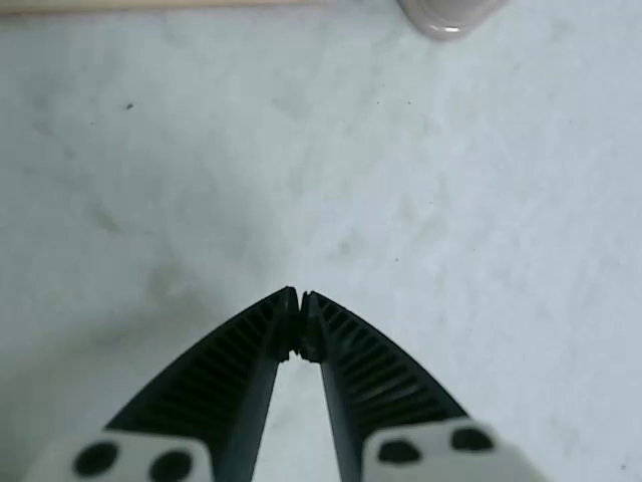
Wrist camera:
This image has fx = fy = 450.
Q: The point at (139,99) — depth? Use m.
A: About 0.148 m
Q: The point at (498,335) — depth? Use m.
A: About 0.208 m
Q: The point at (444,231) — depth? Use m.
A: About 0.194 m
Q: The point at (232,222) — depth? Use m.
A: About 0.158 m
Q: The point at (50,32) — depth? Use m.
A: About 0.139 m
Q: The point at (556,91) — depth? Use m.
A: About 0.224 m
